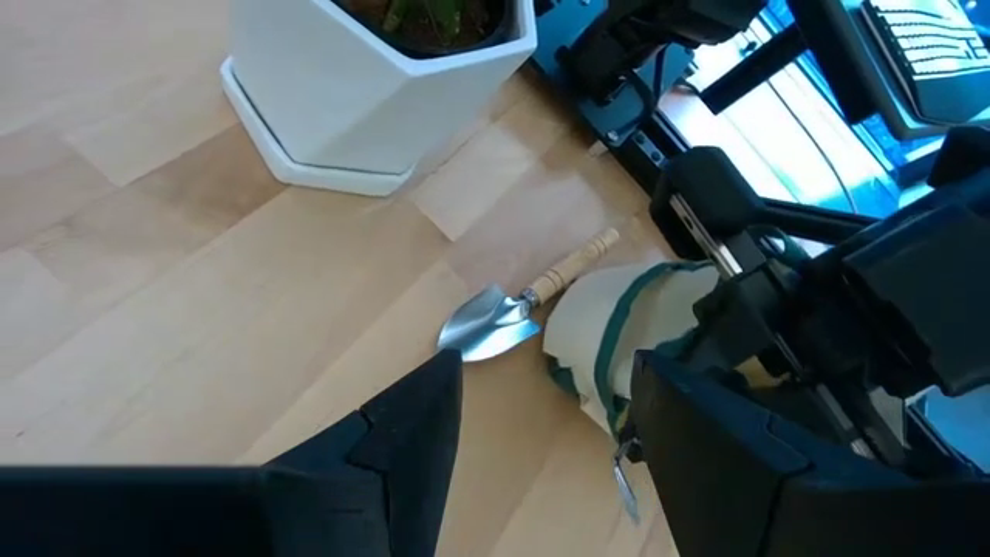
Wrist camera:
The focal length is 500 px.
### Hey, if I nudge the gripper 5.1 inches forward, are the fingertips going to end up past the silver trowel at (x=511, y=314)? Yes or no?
no

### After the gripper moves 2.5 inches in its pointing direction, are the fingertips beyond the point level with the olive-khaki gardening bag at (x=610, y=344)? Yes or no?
no

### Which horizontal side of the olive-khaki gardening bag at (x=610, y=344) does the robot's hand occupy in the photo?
left

